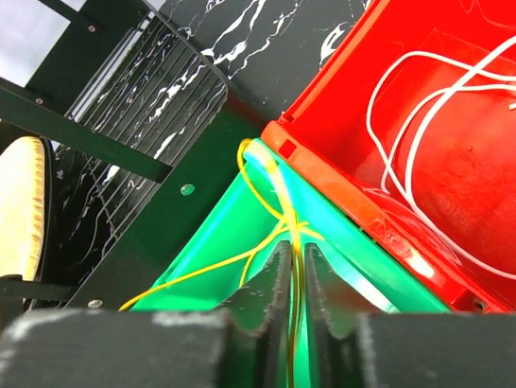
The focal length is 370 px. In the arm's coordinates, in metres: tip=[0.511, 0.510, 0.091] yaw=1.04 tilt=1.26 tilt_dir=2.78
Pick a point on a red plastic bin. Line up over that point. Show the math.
Red plastic bin: at (507, 179)
Going straight down, the gripper lands at: (356, 273)
Error right in the image ~ 0.081 m
Error up in the image ~ 0.037 m
Image right, in the arm's axes = (cos(yaw), sin(yaw)) = (cos(1.04), sin(1.04)) = (0.506, 0.862)
Image up, in the arm's axes = (-sin(yaw), cos(yaw)) = (-0.862, 0.506)
Move = error right * image right + error up * image up = 0.081 * (0.506, 0.862) + 0.037 * (-0.862, 0.506) = (0.009, 0.089) m
Goal = tip + move = (0.511, 0.510) + (0.009, 0.089) = (0.520, 0.599) m
Distance to move = sqrt(0.009**2 + 0.089**2) = 0.089 m
Lined up already (within 0.02 m)? 0.089 >= 0.02, so no
